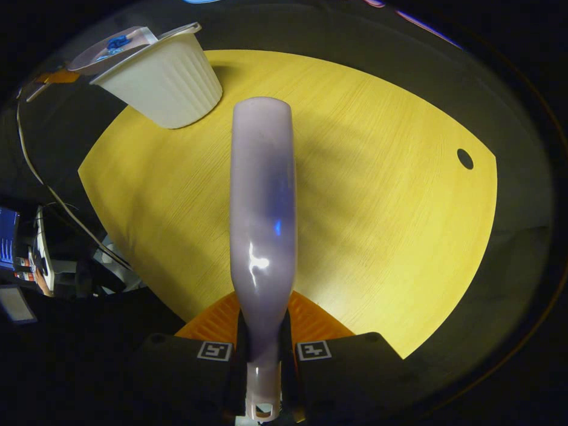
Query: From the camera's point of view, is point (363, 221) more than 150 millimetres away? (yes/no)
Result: Yes.
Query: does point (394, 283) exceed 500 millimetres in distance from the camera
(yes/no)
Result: No.
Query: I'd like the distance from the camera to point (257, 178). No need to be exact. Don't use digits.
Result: Ninety millimetres.
